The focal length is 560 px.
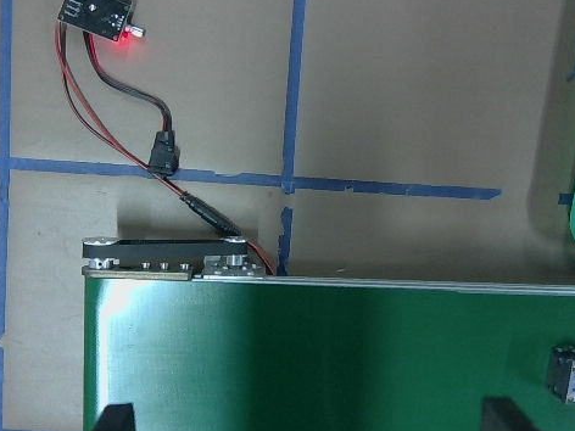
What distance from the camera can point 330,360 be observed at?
42.6cm

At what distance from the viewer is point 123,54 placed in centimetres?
46.1

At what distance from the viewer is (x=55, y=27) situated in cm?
45.4

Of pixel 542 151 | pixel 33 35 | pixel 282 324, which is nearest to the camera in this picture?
pixel 282 324

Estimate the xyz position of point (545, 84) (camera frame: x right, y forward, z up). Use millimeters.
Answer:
(219, 492, 112)

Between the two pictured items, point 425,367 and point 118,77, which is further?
point 118,77

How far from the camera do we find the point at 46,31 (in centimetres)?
45.4

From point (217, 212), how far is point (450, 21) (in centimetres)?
25.3

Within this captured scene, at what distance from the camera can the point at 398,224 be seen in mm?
494

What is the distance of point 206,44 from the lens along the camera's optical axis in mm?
465

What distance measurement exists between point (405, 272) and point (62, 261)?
0.295 metres

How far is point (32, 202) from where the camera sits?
467 millimetres

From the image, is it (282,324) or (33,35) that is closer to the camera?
(282,324)

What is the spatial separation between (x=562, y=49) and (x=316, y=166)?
0.759 feet

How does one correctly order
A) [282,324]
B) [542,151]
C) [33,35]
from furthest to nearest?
[542,151] → [33,35] → [282,324]

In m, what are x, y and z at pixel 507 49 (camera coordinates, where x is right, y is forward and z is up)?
(0.186, 0.486, 0.141)

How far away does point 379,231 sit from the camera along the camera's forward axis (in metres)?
0.493

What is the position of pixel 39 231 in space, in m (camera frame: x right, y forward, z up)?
(-0.210, 0.470, -0.014)

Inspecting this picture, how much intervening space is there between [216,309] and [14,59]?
10.49 inches

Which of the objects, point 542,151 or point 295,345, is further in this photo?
point 542,151

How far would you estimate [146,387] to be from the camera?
41.7cm

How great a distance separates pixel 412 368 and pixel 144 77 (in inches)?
12.40

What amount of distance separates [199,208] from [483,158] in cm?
24.7
